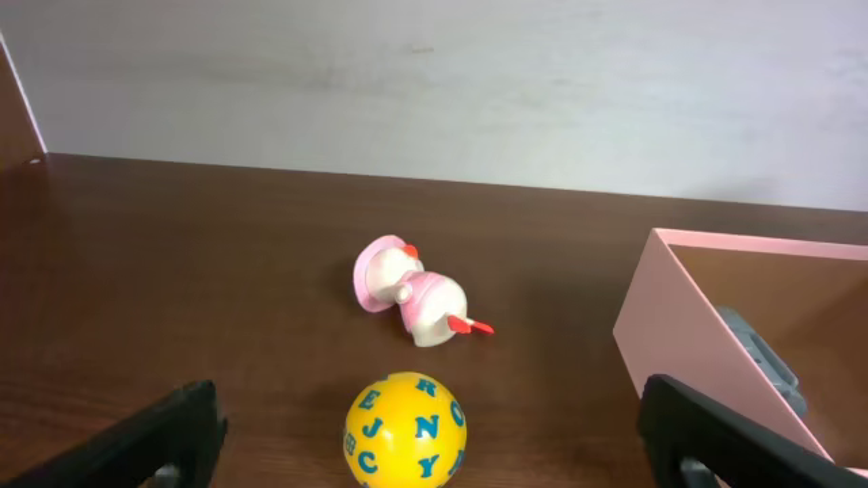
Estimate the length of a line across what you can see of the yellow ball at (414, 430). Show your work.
Actual span ≈ 6.5 cm
Edges: (345, 430), (465, 430)
Span in pixels = 465 - 345 = 120 px
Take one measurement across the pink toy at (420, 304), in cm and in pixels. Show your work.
Actual span ≈ 10.0 cm
Edges: (361, 254), (455, 333)
Span in pixels = √((455 - 361)² + (333 - 254)²) = 123 px
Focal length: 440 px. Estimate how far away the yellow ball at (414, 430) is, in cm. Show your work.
Distance = focal length · actual span / span in pixels = 440 · 6.5 / 120 = 23.8 cm
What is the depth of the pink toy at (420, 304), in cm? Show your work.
Distance = focal length · actual span / span in pixels = 440 · 10.0 / 123 = 35.8 cm
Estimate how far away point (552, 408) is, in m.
0.30
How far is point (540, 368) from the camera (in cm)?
33.3
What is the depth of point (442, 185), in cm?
60.9
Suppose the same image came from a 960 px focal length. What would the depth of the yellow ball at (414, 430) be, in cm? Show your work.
Distance = focal length · actual span / span in pixels = 960 · 6.5 / 120 = 52.0 cm
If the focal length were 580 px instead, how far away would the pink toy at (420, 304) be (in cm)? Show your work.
Distance = focal length · actual span / span in pixels = 580 · 10.0 / 123 = 47.2 cm
